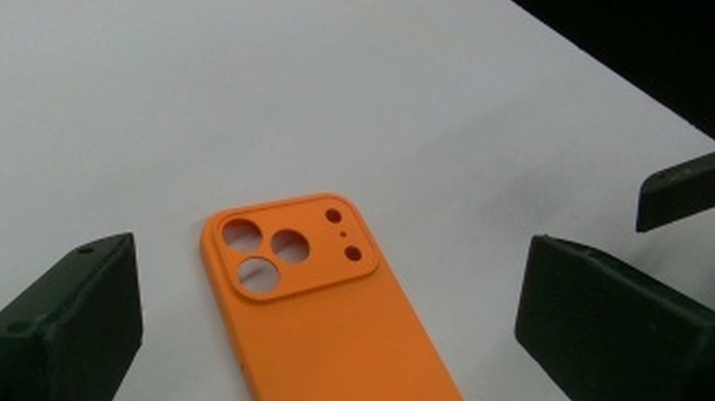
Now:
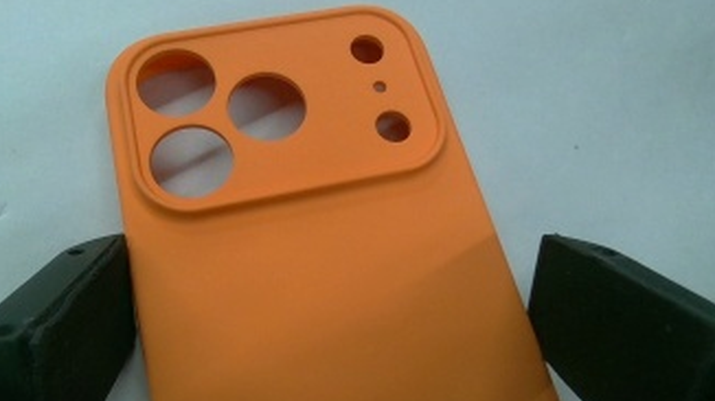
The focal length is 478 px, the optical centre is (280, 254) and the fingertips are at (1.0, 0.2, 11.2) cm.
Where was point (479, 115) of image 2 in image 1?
[389, 246]
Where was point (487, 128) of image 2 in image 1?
[394, 252]
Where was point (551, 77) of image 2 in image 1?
[422, 226]
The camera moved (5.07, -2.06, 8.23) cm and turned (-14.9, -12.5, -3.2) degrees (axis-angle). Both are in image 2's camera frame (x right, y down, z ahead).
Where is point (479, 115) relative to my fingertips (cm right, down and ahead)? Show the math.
Match in image 1: (389, 246)
Lens distortion: small
With the camera's turn undone = (389, 246) rotated by (14.9, 12.5, 3.2) degrees = (518, 122)
Shift in x = 518 - 479 = 39 px
Pixels from centre = 518 - 280 = 238 px
Depth = (focal length * move right - pixels from centre * move ahead) / shift = (478 * 5.07 - 238 * 8.23) / 39 = (2423.46 - 1958.74) / 39 = 464.72 / 39 = 11.9 cm
Right of the camera = (x - centre x) * depth / focal length = (479 - 280) * 11.9 / 478 = 5.0 cm
Down from the camera = (y - centre y) * depth / focal length = (115 - 254) * 11.9 / 478 = -3.5 cm
From the fingertips = (right, down, depth) - fingertips = (5.0, -3.5, 11.9) - (1.0, 0.2, 11.2) = (4.0, -3.7, 0.7) cm
Between the fingers? no
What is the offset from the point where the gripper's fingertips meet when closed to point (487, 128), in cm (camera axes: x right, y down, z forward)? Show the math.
Match in image 1: (394, 252)
Lens distortion: small
With the camera's turn undone = (394, 252) rotated by (14.9, 12.5, 3.2) degrees = (523, 129)
Shift in x = 523 - 487 = 36 px
Pixels from centre = 523 - 280 = 243 px
Depth = (focal length * move right - pixels from centre * move ahead) / shift = (478 * 5.07 - 243 * 8.23) / 36 = (2423.46 - 1999.89) / 36 = 423.57 / 36 = 11.8 cm
Right of the camera = (x - centre x) * depth / focal length = (487 - 280) * 11.8 / 478 = 5.1 cm
Down from the camera = (y - centre y) * depth / focal length = (128 - 254) * 11.8 / 478 = -3.1 cm
From the fingertips = (right, down, depth) - fingertips = (5.1, -3.1, 11.8) - (1.0, 0.2, 11.2) = (4.1, -3.3, 0.6) cm
Between the fingers? no
